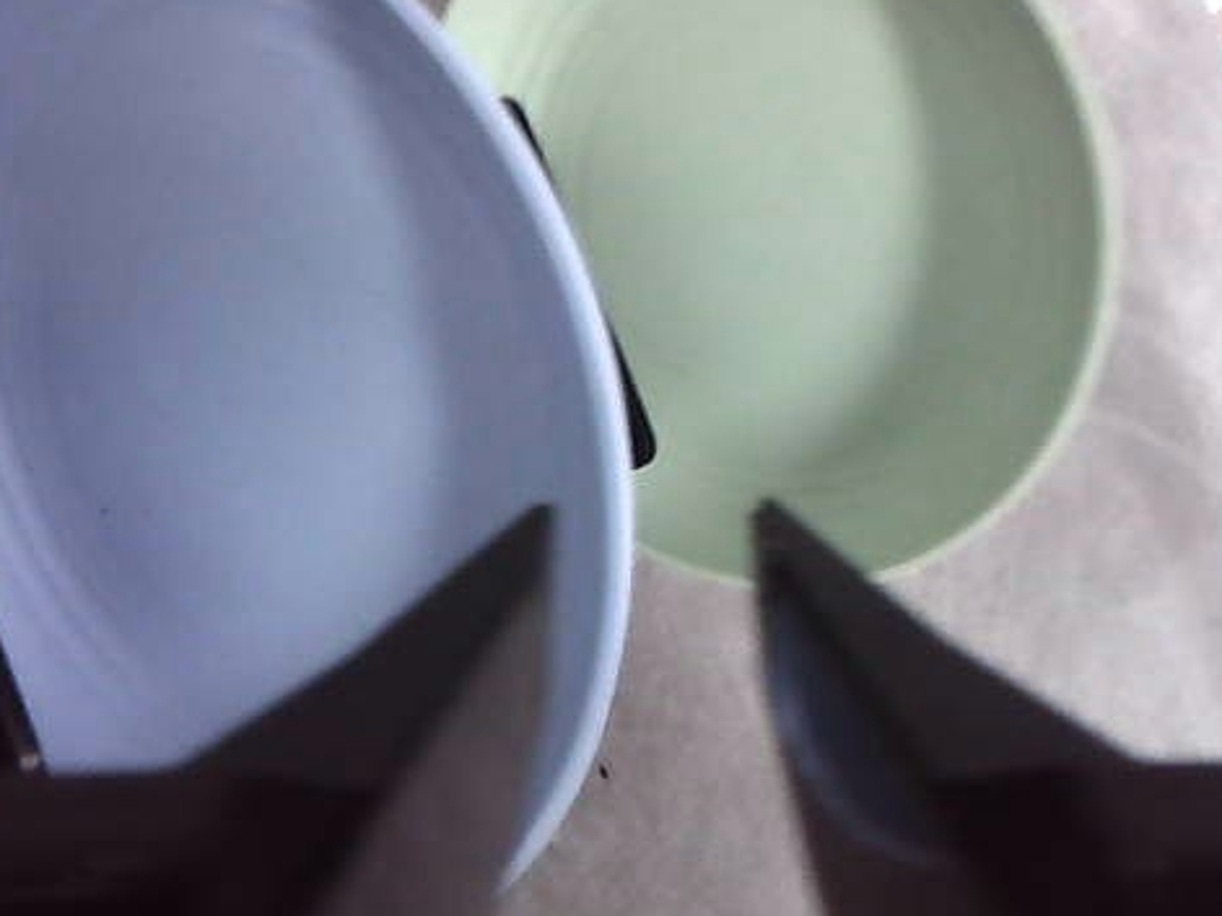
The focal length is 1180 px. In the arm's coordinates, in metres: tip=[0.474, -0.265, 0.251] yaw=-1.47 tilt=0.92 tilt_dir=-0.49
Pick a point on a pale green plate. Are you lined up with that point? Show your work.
Pale green plate: pixel (823, 133)
Going straight down, the gripper lands at: (255, 665)
Gap right in the picture ≈ 0.116 m
Gap up in the picture ≈ 0.132 m
Picture right, in the arm's axes = (cos(yaw), sin(yaw)) = (cos(-1.47), sin(-1.47)) = (0.101, -0.995)
Picture up, in the arm's axes = (-sin(yaw), cos(yaw)) = (0.995, 0.101)
Move = gap right × picture right + gap up × picture up = 0.116 × (0.101, -0.995) + 0.132 × (0.995, 0.101) = (0.143, -0.102) m
Target = tip + move = (0.474, -0.265) + (0.143, -0.102) = (0.617, -0.367) m
Distance to move = √(0.143² + (-0.102)²) = 0.176 m
Lined up (within 0.02 m)? 0.176 ≥ 0.02, so no
